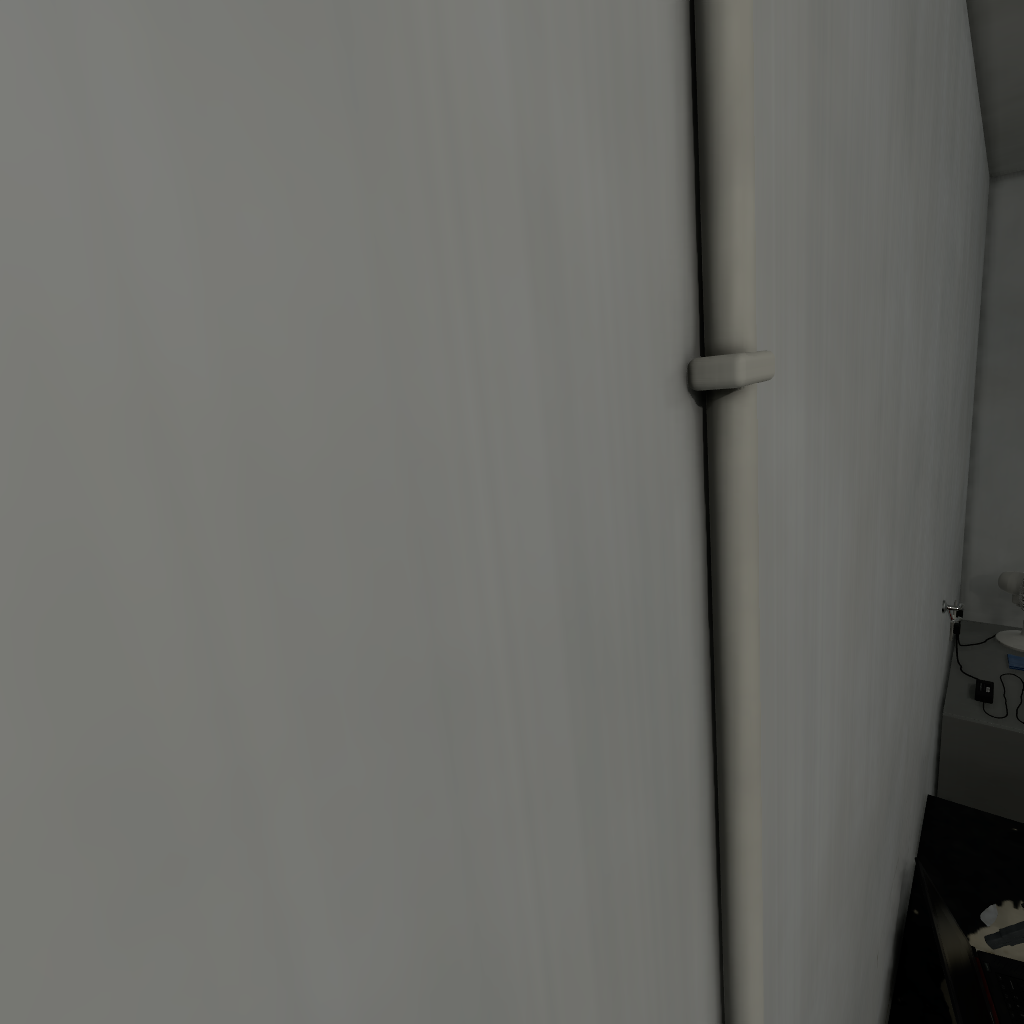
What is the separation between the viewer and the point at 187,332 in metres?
0.099

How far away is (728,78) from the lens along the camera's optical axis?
0.228 metres

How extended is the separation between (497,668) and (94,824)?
98 mm

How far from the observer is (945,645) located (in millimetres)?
2188

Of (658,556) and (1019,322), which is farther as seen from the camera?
(1019,322)

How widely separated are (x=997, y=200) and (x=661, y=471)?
3.401 metres

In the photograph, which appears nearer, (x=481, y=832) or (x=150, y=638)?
(x=150, y=638)

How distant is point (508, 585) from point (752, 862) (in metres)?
0.254

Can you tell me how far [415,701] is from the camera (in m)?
0.144

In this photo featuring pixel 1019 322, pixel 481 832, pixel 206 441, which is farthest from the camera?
pixel 1019 322

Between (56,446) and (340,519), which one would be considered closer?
(56,446)

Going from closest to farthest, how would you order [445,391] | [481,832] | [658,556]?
[445,391]
[481,832]
[658,556]

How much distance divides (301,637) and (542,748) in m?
0.101

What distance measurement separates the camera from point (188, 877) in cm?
10.5

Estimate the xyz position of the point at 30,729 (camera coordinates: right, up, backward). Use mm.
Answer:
(-71, -32, -86)

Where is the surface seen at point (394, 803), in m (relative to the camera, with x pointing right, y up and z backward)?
(-0.029, -0.071, -0.141)

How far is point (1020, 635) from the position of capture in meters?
2.537

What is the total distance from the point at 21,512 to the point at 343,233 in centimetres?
7.7

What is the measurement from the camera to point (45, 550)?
86mm

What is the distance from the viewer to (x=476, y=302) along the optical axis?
0.497 feet

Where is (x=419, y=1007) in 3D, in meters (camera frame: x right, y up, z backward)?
(-0.024, -0.130, -0.152)

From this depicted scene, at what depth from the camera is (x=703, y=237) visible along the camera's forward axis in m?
0.250

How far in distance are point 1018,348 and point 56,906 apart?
3569 mm
